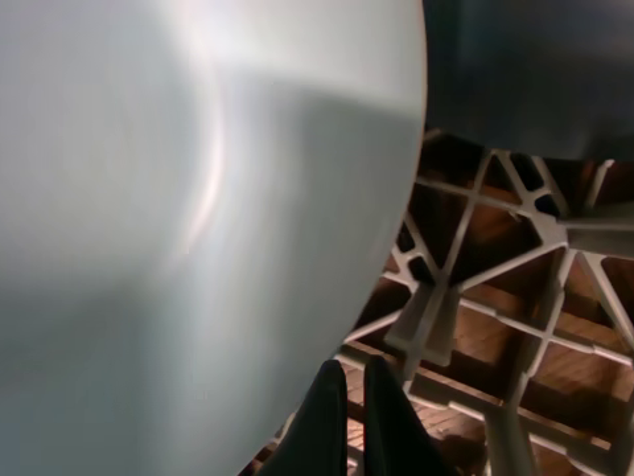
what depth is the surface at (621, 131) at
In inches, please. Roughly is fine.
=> About 4 in
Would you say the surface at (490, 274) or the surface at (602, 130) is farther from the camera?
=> The surface at (490, 274)
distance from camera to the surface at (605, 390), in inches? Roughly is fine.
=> About 6 in
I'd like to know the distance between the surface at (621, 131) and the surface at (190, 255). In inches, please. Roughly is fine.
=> About 6 in
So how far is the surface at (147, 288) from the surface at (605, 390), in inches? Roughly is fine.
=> About 7 in
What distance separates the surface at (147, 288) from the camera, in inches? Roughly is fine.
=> About 7 in
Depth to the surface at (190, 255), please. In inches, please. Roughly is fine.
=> About 7 in
